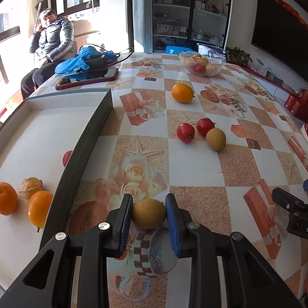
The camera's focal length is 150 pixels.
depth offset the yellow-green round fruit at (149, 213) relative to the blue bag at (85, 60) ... -22.1 centimeters
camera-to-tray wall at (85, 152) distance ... 14.6 centimeters
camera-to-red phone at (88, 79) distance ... 28.5 centimeters
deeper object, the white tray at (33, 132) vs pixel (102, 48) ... Pixel (102, 48)
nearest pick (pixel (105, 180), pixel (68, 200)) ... Pixel (68, 200)
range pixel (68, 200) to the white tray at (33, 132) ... 16.1 centimeters
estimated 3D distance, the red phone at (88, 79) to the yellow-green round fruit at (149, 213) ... 32.5 centimeters
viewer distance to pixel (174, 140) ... 18.1 centimeters
